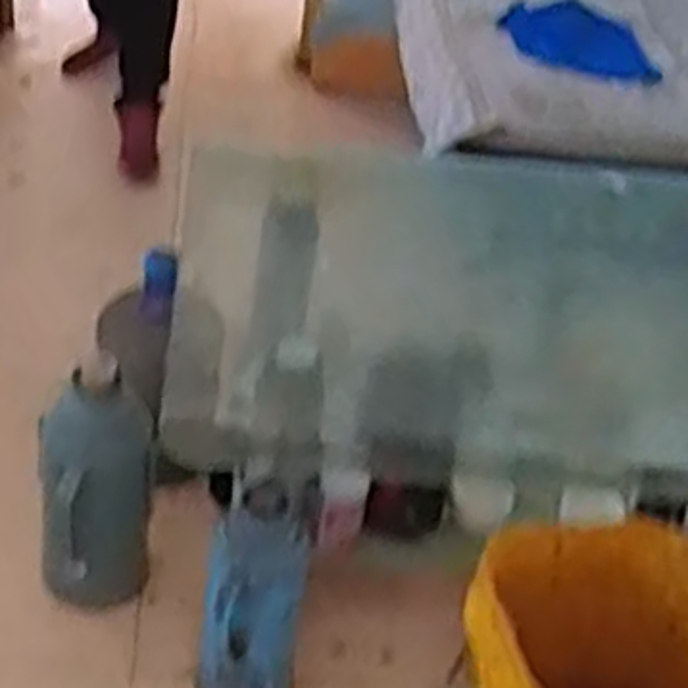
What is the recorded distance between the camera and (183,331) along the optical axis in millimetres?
1826

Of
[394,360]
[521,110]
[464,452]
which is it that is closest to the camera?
[464,452]

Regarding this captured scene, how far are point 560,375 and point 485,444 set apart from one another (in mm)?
363

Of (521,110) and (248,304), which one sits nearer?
(248,304)

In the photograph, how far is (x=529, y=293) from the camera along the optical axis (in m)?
1.959

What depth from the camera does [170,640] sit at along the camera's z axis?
1.807m

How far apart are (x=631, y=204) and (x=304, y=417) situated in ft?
2.661

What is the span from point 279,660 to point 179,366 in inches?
17.38

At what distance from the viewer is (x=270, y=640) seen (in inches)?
65.78

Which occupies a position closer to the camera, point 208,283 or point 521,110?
point 208,283

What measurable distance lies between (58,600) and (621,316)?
3.157 ft

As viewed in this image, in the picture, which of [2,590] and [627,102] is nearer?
[2,590]

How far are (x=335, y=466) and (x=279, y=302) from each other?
1.047 feet

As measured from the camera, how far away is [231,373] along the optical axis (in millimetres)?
1832

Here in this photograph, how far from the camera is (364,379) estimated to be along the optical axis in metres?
1.852

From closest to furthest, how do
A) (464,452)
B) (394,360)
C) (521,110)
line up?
(464,452) → (394,360) → (521,110)

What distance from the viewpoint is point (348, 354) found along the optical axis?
1903 mm

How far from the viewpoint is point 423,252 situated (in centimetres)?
196.7

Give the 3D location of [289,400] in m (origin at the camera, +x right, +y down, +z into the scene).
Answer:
(-0.072, 0.074, 1.615)

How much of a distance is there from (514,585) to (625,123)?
125.4cm

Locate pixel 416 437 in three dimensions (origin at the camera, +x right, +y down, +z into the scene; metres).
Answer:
(0.096, 0.126, 1.697)

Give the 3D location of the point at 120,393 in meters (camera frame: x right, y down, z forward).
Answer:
(-0.309, 0.068, 1.700)

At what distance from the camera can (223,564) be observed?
5.036 feet
